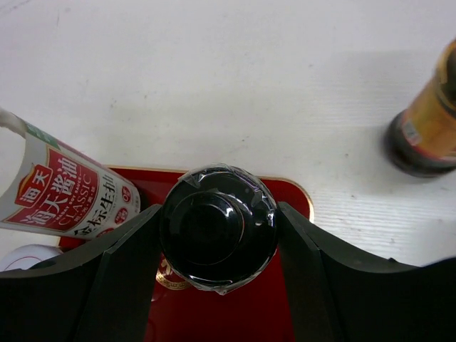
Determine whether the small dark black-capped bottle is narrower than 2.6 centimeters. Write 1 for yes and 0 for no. 0
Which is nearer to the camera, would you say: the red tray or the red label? The red label, by the look of it.
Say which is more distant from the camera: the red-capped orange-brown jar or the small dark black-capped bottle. The red-capped orange-brown jar sits farther back.
